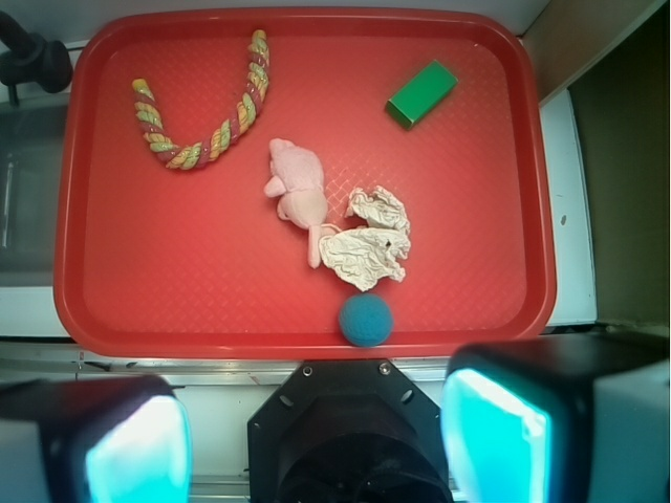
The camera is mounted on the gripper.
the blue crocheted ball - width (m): 0.040
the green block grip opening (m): 0.032
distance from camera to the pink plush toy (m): 0.273
